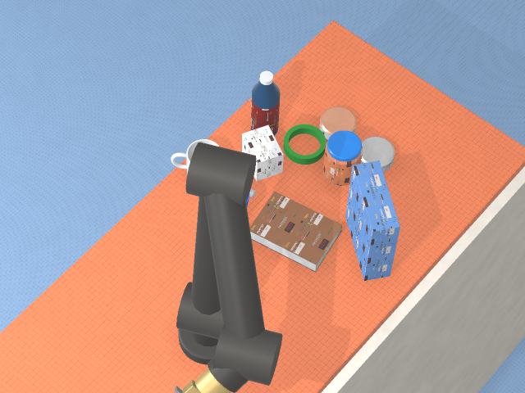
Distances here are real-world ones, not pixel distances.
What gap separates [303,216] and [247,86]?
120.1cm

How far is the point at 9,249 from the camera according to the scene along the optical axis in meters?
3.874

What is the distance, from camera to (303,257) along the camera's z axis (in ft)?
9.863

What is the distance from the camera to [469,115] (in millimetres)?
3257

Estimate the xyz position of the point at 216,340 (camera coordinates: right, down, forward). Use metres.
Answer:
(-0.095, 0.301, 2.870)

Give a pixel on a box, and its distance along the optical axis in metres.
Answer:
(372, 220), 2.846 metres

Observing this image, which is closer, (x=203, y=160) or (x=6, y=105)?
(x=203, y=160)

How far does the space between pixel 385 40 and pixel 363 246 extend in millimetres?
1481

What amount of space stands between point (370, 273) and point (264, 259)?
0.237 meters

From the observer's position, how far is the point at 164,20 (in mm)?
4320

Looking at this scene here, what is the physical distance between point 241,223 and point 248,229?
25 mm

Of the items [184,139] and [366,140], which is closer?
[366,140]

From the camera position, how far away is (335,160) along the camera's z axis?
306.5 centimetres

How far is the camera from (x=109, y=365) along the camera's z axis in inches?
114.06

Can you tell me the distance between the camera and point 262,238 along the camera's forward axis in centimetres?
303.8

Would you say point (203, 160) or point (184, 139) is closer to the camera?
point (203, 160)

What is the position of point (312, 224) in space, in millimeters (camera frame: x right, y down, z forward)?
(112, 63, 3051)

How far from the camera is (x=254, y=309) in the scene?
8.366ft
